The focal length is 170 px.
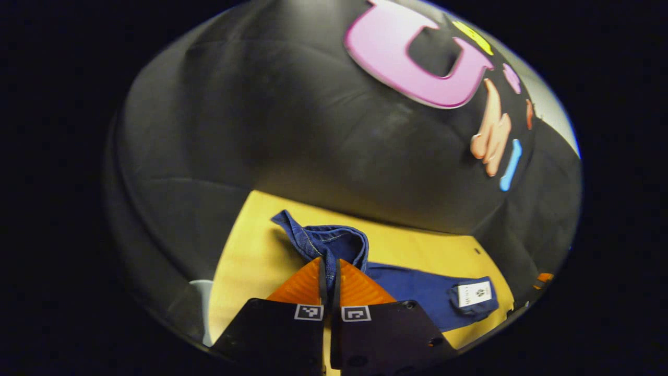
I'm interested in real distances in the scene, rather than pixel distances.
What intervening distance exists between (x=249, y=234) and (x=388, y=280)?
30.8 cm

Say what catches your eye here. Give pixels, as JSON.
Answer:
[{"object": "jeans", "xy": [334, 245]}]

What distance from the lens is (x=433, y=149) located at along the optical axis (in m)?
0.309

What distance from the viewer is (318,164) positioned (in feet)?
1.067

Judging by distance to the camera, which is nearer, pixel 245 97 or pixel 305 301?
pixel 305 301

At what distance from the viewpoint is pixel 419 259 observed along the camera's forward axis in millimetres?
416

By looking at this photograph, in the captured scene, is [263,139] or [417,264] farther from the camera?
[417,264]

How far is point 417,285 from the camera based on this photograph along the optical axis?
0.300m

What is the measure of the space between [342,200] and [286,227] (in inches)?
8.71

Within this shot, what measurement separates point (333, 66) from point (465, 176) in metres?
0.459

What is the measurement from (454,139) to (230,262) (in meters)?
0.530

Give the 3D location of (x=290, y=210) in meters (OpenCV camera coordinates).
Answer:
(-0.102, 0.051, 0.384)

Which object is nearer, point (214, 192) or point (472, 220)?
point (214, 192)

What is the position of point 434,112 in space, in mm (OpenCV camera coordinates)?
(203, -181, 253)

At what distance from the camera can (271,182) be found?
345mm

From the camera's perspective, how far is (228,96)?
204 mm

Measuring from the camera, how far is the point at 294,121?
26.0 centimetres

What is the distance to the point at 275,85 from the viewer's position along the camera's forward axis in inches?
8.27
